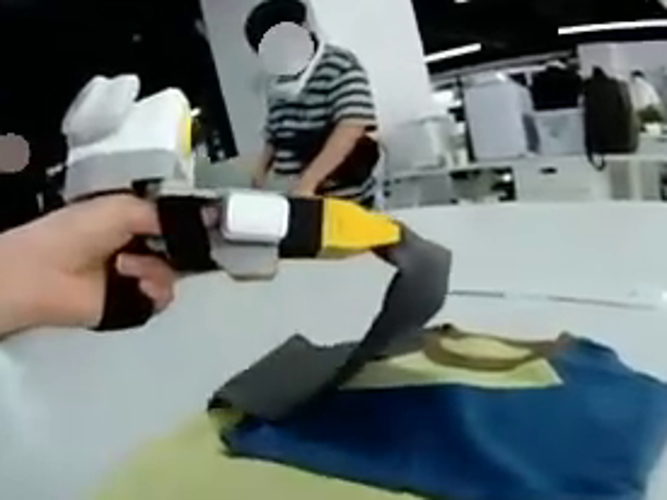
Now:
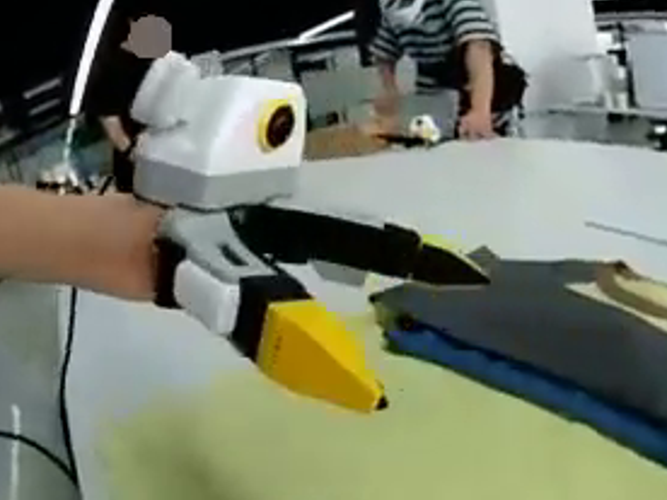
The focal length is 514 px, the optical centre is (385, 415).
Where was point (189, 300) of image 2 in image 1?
moved
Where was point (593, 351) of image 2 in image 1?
[418, 419]
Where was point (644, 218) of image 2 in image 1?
[474, 274]
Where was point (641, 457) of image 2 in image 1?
out of view
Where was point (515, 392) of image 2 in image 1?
[346, 474]
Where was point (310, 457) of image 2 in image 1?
out of view
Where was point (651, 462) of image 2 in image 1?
out of view
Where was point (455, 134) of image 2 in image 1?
hidden
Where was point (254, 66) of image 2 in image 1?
hidden
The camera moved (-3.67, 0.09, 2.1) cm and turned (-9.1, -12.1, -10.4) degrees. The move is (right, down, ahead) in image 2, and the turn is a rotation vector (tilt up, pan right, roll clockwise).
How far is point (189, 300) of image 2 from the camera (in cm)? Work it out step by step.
In image 1: it moved, so can't triangulate
Depth ≈ 19.1 cm
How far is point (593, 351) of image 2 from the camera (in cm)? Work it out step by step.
In image 1: (418, 419)
Lens distortion: too large to triangulate
Depth ≈ 31.3 cm
